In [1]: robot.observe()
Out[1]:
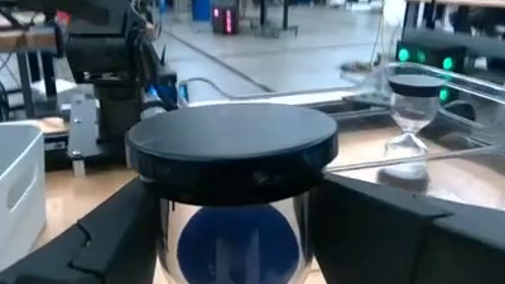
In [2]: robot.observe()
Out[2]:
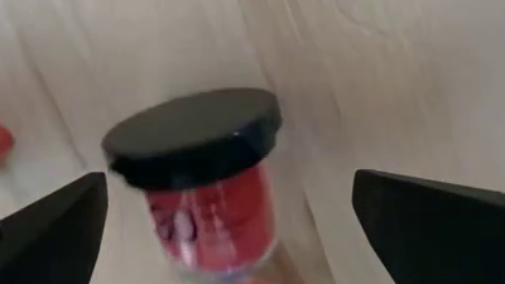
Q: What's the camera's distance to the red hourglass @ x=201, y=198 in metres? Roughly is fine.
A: 0.1
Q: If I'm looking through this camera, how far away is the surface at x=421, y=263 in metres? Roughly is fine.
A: 0.1
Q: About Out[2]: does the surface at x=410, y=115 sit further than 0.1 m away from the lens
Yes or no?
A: Yes
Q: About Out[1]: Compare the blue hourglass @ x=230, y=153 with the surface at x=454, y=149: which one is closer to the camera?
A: blue hourglass @ x=230, y=153
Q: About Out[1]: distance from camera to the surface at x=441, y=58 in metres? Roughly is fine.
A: 3.1
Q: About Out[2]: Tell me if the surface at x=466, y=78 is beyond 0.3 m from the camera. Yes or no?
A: No
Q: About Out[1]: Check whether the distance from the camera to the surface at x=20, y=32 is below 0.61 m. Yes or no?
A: No
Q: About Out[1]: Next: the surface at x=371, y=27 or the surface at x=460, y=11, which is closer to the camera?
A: surface at x=460, y=11
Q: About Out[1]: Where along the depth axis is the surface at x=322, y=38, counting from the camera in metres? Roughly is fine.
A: 5.0
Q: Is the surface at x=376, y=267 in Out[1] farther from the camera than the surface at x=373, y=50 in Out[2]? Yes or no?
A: No
